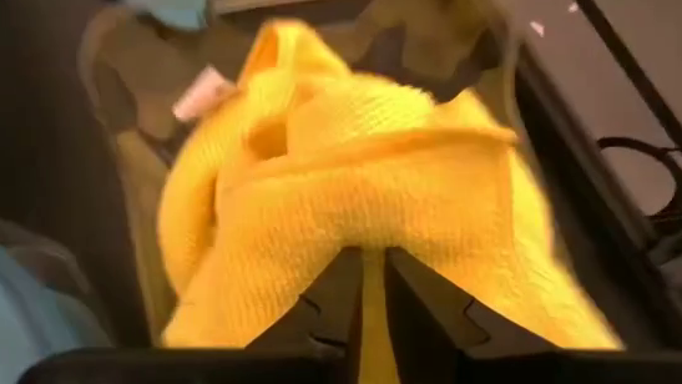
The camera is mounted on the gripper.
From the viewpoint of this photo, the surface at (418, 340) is 0.076m away.
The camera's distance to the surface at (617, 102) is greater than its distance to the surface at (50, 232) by 1.057m.
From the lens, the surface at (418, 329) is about 0.076m away.
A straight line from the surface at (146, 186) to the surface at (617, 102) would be 1.464m long.
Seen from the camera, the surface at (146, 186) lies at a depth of 0.232m.
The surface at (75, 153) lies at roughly 0.232m from the camera.
